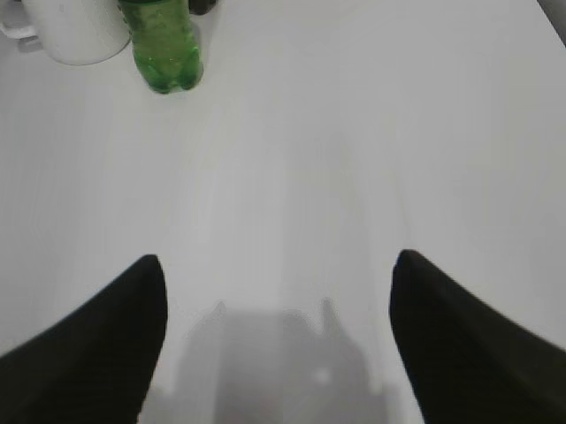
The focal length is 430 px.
<question>How far off is point (378,53) from the sprite near (164,44)? Reply in plain English.</question>
<answer>approx 20.4 centimetres</answer>
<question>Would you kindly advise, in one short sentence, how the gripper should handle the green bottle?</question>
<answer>Please grip it gently around its sides and keep it upright so that it doesn't tip over.</answer>
<question>Tell me which of the sprite near (164,44) and point (378,53) sits nearer to the lens. Reply in plain English.</question>
<answer>It looks like the sprite near (164,44) is nearer.</answer>
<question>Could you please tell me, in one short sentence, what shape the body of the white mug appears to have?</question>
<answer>The body of the white mug looks rounded and roughly cylindrical.</answer>
<question>Which is further into the scene, point (193,188) or point (199,308)? Reply in plain English.</question>
<answer>Point (193,188) lies farther out.</answer>
<question>Point (343,32) closer than point (413,259)? (yes/no)</question>
<answer>No</answer>
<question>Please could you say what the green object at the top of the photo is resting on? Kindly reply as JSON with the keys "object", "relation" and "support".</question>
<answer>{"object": "green bottle", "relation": "on", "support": "white surface"}</answer>
